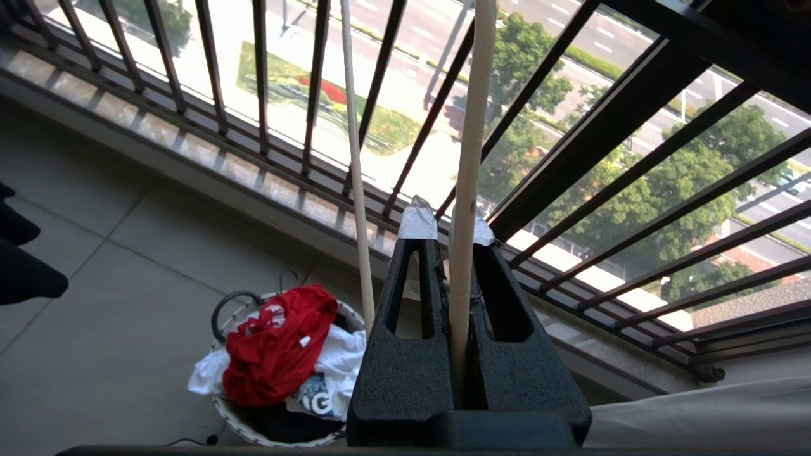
(1) Looking at the picture, what's the actual width of the red garment (centimetres)?
Solution: 16.2 centimeters
(2) Based on this photo, what's the distance between the railing at pixel (553, 270) and the red garment at pixel (271, 365) (centimetres)?
Solution: 78.6 centimeters
(3) What's the biggest dimension of the red garment (centimetres)?
Solution: 29.5 centimeters
